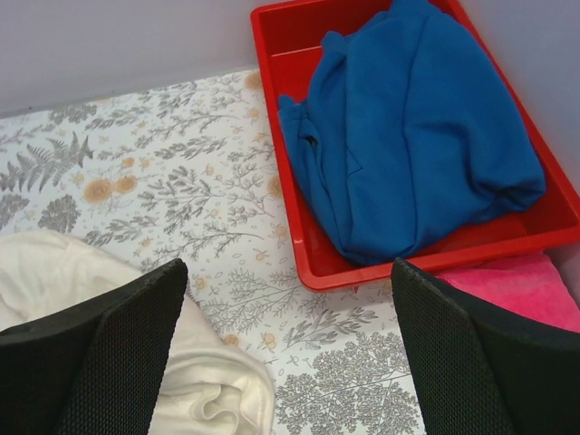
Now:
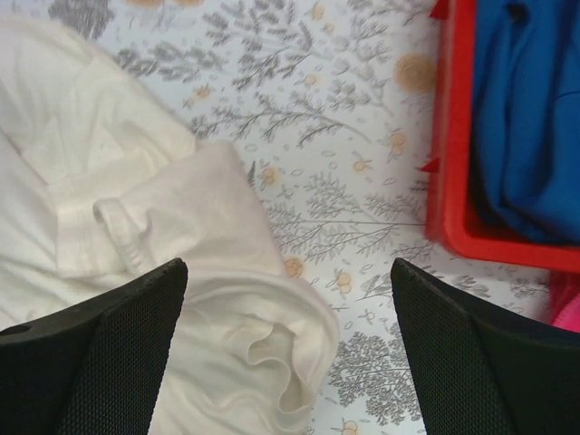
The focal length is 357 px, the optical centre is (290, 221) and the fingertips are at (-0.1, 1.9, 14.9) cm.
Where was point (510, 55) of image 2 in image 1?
[316, 163]
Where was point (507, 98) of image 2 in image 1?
[324, 187]
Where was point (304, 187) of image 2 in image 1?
[225, 283]
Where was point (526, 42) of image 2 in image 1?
[322, 153]
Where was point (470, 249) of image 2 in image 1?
[319, 284]
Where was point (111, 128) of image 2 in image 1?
[86, 283]
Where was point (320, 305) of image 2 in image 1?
[254, 362]
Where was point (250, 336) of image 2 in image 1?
[204, 399]
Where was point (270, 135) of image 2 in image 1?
[195, 256]
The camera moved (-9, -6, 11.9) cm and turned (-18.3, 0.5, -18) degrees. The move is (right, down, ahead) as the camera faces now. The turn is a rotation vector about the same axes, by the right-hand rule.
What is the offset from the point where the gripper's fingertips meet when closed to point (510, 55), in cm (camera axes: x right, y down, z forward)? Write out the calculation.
In image 1: (316, 163)
Lens distortion: small
Corrected for the turn = (316, 163) rotated by (18.3, -0.5, 18) degrees = (353, 49)
Shift in x = 353 - 510 = -157 px
Pixels from centre = 353 - 290 = 63 px
Depth = (focal length × move right - pixels from centre × move ahead) / shift = (357 × (-9) - 63 × 11.9) / (-157) = (-3213 - 749.7) / (-157) = -3962.7 / (-157) = 25.2 cm
Right of the camera ≈ 15.8 cm
Down from the camera ≈ -11.9 cm
From the fingertips = (right, down, depth) - fingertips = (15.8, -11.9, 25.2) - (-0.1, 1.9, 14.9) = (15.9, -13.8, 10.3) cm
Between the fingers? no
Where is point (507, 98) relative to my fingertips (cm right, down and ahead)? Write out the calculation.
In image 1: (324, 187)
Lens distortion: small
Corrected for the turn = (324, 187) rotated by (18.3, -0.5, 18) degrees = (352, 79)
Shift in x = 352 - 507 = -155 px
Pixels from centre = 352 - 290 = 62 px
Depth = (focal length × move right - pixels from centre × move ahead) / shift = (357 × (-9) - 62 × 11.9) / (-155) = (-3213 - 737.8) / (-155) = -3950.8 / (-155) = 25.5 cm
Right of the camera ≈ 15.7 cm
Down from the camera ≈ -8.9 cm
From the fingertips = (right, down, depth) - fingertips = (15.7, -8.9, 25.5) - (-0.1, 1.9, 14.9) = (15.8, -10.8, 10.6) cm
Between the fingers? no
